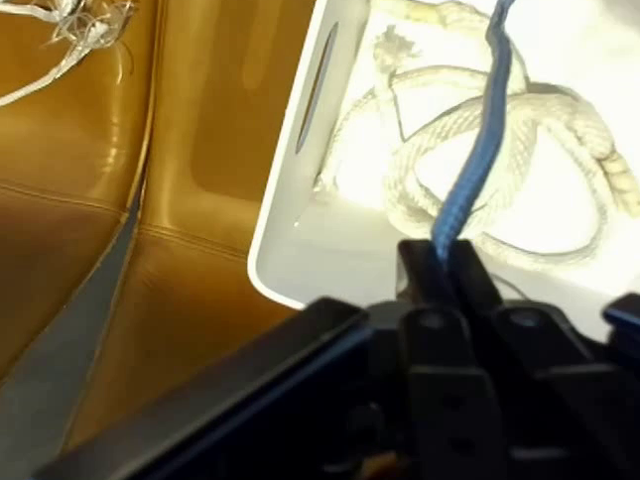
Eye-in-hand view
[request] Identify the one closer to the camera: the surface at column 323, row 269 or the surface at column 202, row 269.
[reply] the surface at column 323, row 269
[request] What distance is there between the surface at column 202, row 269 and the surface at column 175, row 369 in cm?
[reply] approximately 10.5 cm
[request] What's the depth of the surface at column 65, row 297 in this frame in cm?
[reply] approximately 59.0 cm
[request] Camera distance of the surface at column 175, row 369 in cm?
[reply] approximately 59.2 cm
